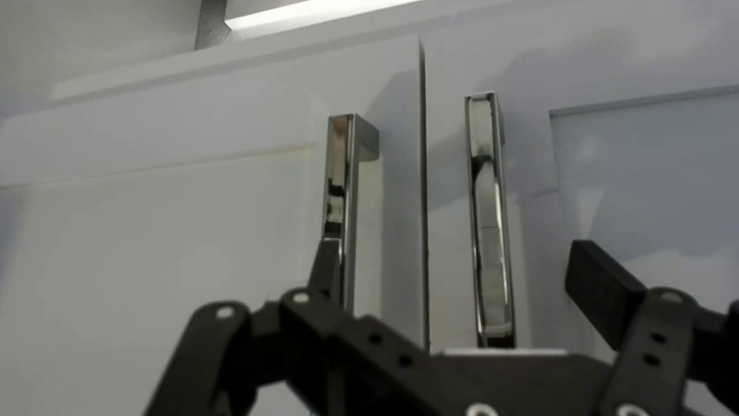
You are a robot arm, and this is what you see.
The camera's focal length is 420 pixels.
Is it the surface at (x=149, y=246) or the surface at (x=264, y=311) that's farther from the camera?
surface at (x=149, y=246)

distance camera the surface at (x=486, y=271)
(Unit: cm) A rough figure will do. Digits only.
16

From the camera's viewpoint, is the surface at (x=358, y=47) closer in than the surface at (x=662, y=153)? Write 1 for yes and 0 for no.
0

